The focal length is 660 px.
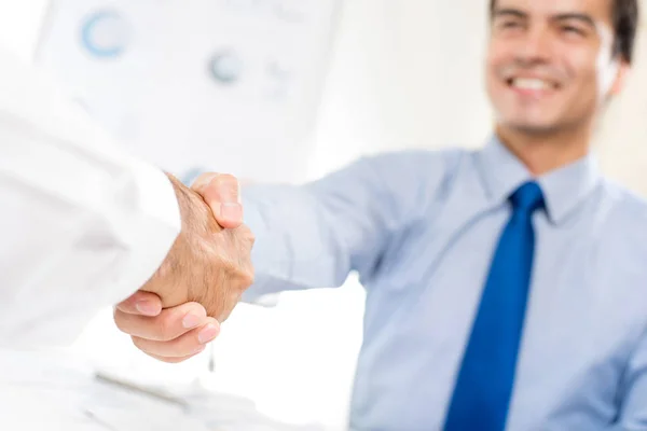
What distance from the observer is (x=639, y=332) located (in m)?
0.96

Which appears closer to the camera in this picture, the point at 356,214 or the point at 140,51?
the point at 356,214

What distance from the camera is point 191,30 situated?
1.58m

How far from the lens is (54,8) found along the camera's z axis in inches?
59.3

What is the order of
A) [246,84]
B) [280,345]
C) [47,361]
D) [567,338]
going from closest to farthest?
[47,361] < [567,338] < [280,345] < [246,84]

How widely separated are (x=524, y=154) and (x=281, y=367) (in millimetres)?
624

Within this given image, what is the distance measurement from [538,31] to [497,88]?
119 millimetres

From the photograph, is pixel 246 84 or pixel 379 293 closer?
pixel 379 293

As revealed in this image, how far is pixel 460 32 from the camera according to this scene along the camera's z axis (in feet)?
5.76

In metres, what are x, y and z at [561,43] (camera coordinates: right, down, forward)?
(0.41, -0.30, 1.15)

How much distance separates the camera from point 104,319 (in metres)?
1.32

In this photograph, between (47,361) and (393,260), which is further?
(393,260)

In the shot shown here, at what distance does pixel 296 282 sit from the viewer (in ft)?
2.90

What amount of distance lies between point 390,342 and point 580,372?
272 mm

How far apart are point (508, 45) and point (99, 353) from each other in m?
0.95

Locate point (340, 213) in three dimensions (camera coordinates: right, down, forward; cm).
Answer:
(3, 0, 101)

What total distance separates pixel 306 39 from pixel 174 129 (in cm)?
40

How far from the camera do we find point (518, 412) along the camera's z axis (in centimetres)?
92

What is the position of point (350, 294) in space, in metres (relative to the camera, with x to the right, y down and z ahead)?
(0.06, 0.17, 1.44)

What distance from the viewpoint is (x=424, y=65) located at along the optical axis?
1.73m

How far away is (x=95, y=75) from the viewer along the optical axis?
1.51 metres

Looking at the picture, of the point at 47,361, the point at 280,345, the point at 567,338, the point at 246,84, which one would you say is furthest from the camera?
the point at 246,84

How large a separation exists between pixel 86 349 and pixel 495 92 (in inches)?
35.6
